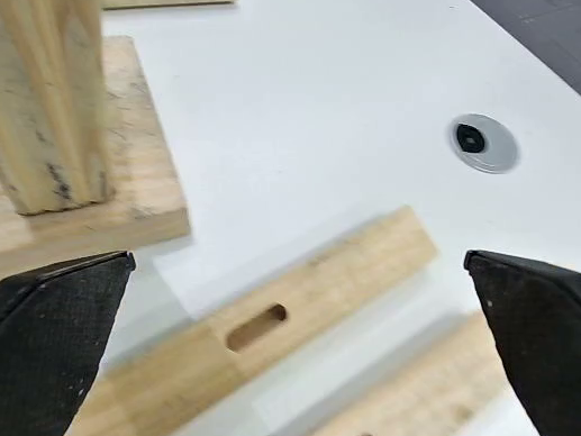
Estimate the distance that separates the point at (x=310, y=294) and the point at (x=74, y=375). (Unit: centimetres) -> 10.4
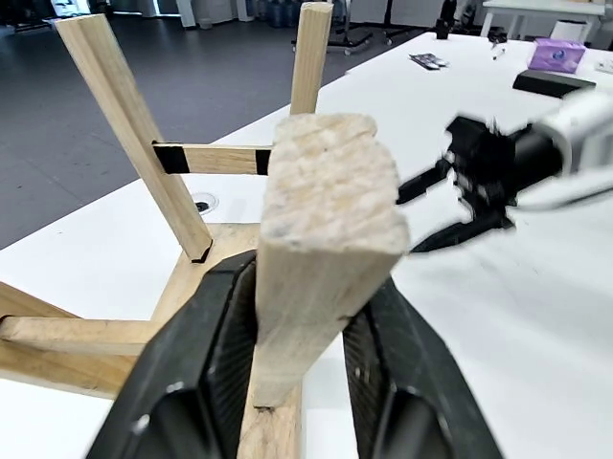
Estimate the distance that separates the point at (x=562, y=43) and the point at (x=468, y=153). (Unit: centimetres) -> 84.6
